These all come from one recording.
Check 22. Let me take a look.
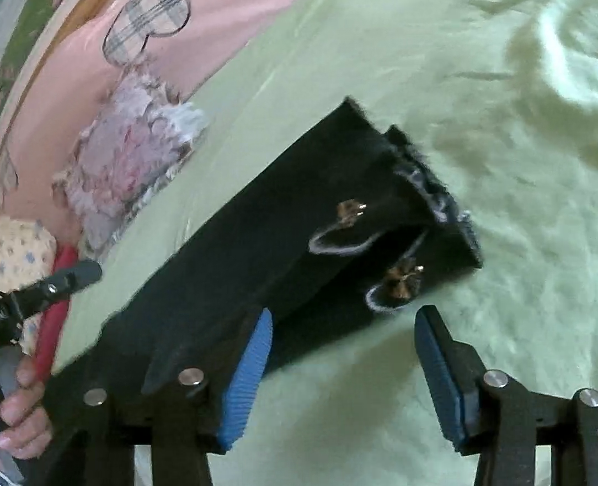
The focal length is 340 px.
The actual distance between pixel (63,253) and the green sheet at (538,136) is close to 42.1 inches.
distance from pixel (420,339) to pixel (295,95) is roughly 13.2 inches
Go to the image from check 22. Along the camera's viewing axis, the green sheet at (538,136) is 4.6 inches out.
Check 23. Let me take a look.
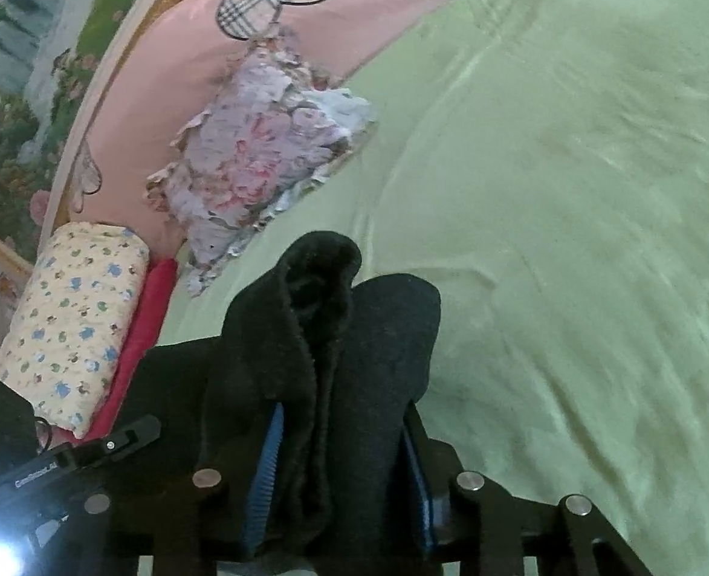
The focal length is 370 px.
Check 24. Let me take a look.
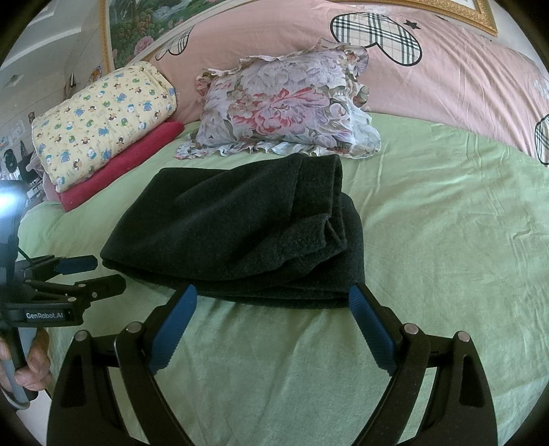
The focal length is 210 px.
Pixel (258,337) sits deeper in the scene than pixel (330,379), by 1.6 inches.
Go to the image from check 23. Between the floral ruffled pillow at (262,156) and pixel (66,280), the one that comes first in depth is the floral ruffled pillow at (262,156).
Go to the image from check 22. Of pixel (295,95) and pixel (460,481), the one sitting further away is pixel (295,95).
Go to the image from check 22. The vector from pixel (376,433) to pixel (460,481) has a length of 1.5 inches.
